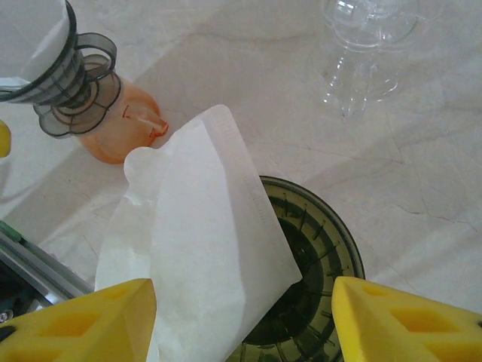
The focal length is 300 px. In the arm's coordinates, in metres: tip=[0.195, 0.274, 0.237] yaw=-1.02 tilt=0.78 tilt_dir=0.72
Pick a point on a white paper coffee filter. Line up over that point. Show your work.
White paper coffee filter: pixel (203, 249)
Going straight down, the gripper lands at: (278, 281)
Error right in the picture ≈ -0.022 m
Error up in the picture ≈ 0.017 m
Picture right, in the arm's axes = (cos(yaw), sin(yaw)) = (cos(-1.02), sin(-1.02)) = (0.523, -0.852)
Picture up, in the arm's axes = (-sin(yaw), cos(yaw)) = (0.852, 0.523)
Move = error right * picture right + error up * picture up = -0.022 * (0.523, -0.852) + 0.017 * (0.852, 0.523) = (0.003, 0.028) m
New position = tip + move = (0.195, 0.274) + (0.003, 0.028) = (0.198, 0.302) m
Length of the move = sqrt(0.003^2 + 0.028^2) = 0.028 m
Lined up before the move (within 0.02 m)? 0.028 >= 0.02, so no
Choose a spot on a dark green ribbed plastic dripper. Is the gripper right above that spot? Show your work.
Dark green ribbed plastic dripper: pixel (324, 249)
Going straight down, the gripper lands at: (278, 281)
Error right in the picture ≈ 0.033 m
Error up in the picture ≈ 0.019 m
Picture right, in the arm's axes = (cos(yaw), sin(yaw)) = (cos(-1.02), sin(-1.02)) = (0.523, -0.852)
Picture up, in the arm's axes = (-sin(yaw), cos(yaw)) = (0.852, 0.523)
Move = error right * picture right + error up * picture up = 0.033 * (0.523, -0.852) + 0.019 * (0.852, 0.523) = (0.033, -0.018) m
New position = tip + move = (0.195, 0.274) + (0.033, -0.018) = (0.228, 0.256) m
Length of the move = sqrt(0.033^2 + (-0.018)^2) = 0.038 m
Lined up (within 0.02 m)? 0.038 >= 0.02, so no
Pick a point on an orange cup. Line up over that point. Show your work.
Orange cup: pixel (125, 132)
Going straight down, the gripper lands at: (278, 281)
Error right in the picture ≈ -0.155 m
Error up in the picture ≈ 0.155 m
Picture right, in the arm's axes = (cos(yaw), sin(yaw)) = (cos(-1.02), sin(-1.02)) = (0.523, -0.852)
Picture up, in the arm's axes = (-sin(yaw), cos(yaw)) = (0.852, 0.523)
Move = error right * picture right + error up * picture up = -0.155 * (0.523, -0.852) + 0.155 * (0.852, 0.523) = (0.051, 0.213) m
New position = tip + move = (0.195, 0.274) + (0.051, 0.213) = (0.246, 0.487) m
Length of the move = sqrt(0.051^2 + 0.213^2) = 0.219 m
Lined up before the move (within 0.02 m)? 0.219 >= 0.02, so no
